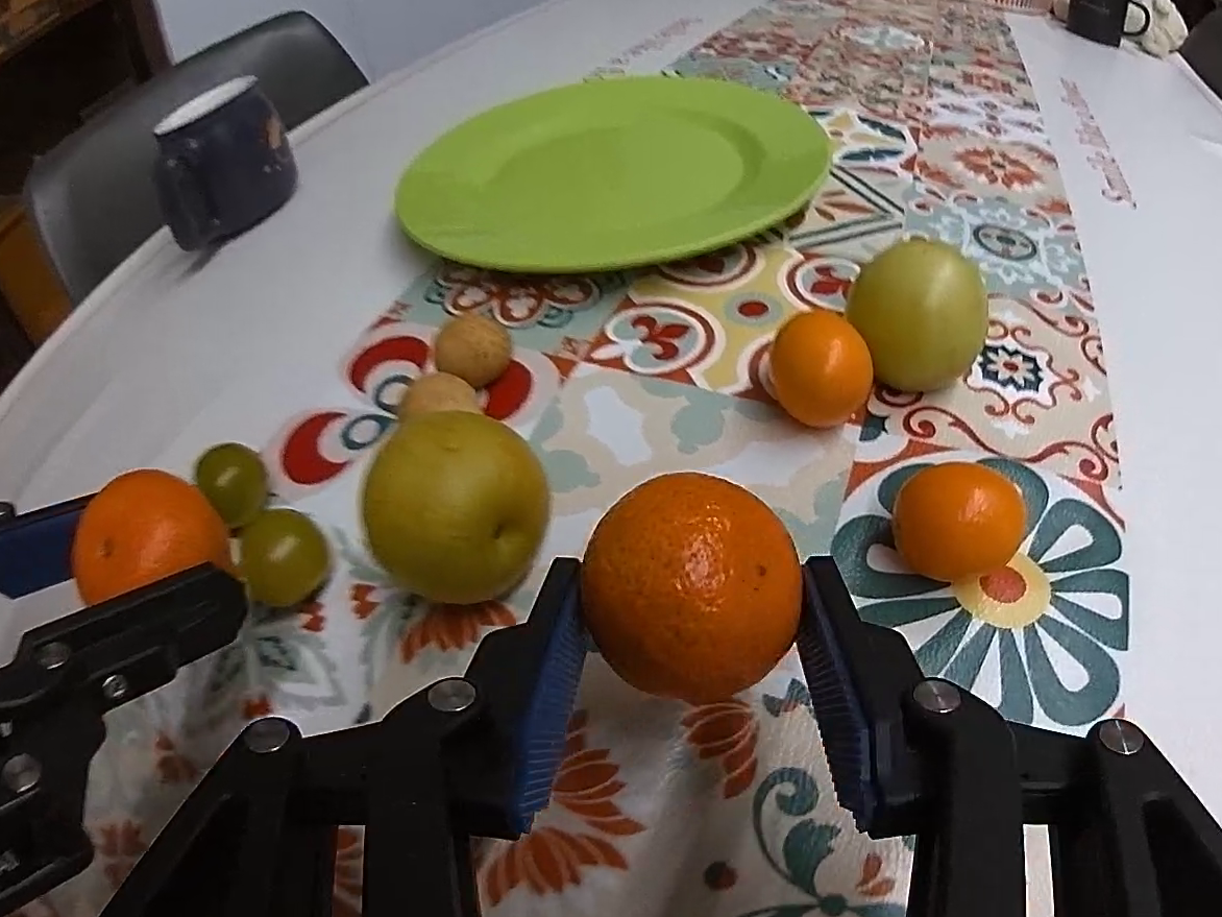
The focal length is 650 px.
measured depth of the large yellow-green fruit at (918,302) (inches)	7
the black mug at (1102,0) distance from lens (inches)	23
